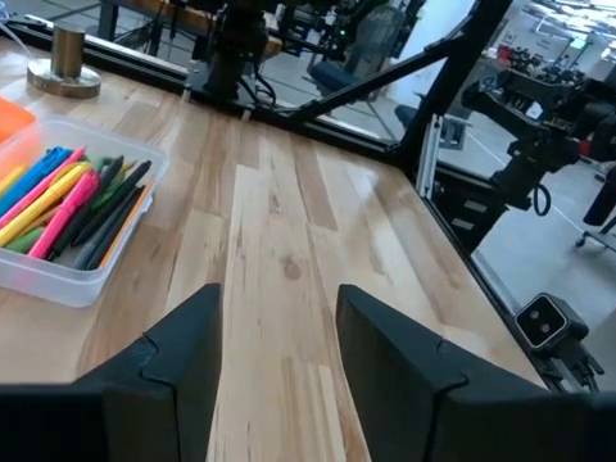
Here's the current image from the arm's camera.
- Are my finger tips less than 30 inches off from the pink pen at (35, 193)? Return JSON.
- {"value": true}
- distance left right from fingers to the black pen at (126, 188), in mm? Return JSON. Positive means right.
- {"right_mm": -126}
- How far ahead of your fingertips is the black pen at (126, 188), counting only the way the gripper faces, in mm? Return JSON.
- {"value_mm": 287}
